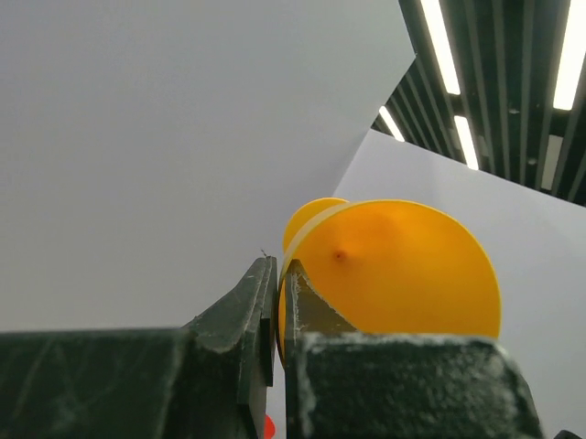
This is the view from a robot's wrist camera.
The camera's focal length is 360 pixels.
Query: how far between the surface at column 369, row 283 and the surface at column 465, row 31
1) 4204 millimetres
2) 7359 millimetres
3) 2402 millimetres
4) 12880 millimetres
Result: 3)
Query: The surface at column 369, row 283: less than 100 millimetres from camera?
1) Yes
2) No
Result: 2)
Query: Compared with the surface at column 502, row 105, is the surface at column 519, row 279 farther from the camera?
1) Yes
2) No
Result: 2)
